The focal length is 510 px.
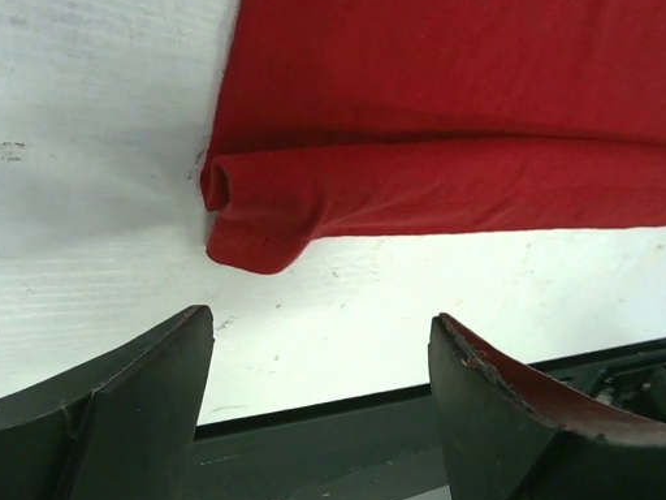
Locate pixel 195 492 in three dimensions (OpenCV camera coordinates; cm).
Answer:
(-7.6, 13.4, 27.8)

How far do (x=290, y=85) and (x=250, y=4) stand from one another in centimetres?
2.7

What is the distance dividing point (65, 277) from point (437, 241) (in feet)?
0.524

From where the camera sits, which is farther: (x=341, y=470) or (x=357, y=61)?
(x=341, y=470)

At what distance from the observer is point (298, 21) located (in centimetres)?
15.4

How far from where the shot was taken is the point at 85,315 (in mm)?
182

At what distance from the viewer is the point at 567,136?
0.799 ft

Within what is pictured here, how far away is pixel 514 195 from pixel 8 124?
0.636 feet

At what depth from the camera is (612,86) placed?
235 millimetres

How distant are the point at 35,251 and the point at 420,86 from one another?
142 mm

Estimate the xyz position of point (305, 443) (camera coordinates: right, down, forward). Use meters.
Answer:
(-0.016, 0.114, 0.299)

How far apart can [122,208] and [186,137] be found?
1.23 inches

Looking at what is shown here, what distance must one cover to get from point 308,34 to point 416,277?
13.5 centimetres

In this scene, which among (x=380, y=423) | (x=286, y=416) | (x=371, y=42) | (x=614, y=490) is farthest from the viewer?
(x=380, y=423)

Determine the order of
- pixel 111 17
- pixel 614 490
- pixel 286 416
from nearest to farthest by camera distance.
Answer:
pixel 614 490 < pixel 111 17 < pixel 286 416

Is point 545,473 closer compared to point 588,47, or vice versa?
point 545,473

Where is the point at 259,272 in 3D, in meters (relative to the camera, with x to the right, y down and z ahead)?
(-0.028, 0.009, 0.197)

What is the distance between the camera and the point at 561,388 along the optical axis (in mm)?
89

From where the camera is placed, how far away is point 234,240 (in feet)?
0.600

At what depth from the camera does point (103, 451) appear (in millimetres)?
81

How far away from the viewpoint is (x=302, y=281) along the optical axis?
0.724ft

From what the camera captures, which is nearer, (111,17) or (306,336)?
(111,17)

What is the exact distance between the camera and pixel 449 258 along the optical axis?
25.8 centimetres
